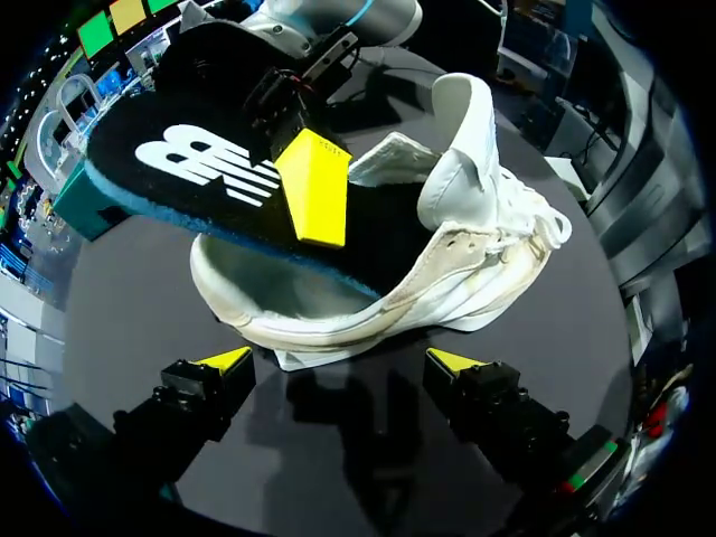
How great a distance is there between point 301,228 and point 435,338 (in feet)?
0.490

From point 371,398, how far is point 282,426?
0.076 metres

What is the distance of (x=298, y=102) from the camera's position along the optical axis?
0.086m

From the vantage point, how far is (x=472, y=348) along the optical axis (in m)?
0.168

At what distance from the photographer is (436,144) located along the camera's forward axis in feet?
0.900

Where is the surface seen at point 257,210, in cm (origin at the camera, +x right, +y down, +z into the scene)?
(-2.7, -1.7, 6.5)

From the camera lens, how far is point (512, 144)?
0.912 feet

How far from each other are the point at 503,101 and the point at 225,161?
60.6cm

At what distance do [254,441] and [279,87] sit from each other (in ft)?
0.807

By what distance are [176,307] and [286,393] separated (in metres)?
0.152

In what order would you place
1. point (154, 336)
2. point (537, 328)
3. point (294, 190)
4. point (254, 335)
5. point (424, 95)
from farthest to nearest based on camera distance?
point (424, 95) → point (154, 336) → point (537, 328) → point (254, 335) → point (294, 190)

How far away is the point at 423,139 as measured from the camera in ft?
0.918

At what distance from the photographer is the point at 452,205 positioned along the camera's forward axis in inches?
3.03

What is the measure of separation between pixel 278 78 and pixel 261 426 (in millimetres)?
239

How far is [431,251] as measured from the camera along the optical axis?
88mm

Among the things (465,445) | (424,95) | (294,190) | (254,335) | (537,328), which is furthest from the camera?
(424,95)

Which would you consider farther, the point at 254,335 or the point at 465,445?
the point at 465,445

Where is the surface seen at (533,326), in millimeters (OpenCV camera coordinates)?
(171, 55, 168)

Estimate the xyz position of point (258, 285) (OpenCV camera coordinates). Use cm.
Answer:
(-4.2, 0.8, 10.3)

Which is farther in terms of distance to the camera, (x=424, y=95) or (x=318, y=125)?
(x=424, y=95)

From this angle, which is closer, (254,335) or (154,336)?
(254,335)

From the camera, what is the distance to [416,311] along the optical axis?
10.9 centimetres

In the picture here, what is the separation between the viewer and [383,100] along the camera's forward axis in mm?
339
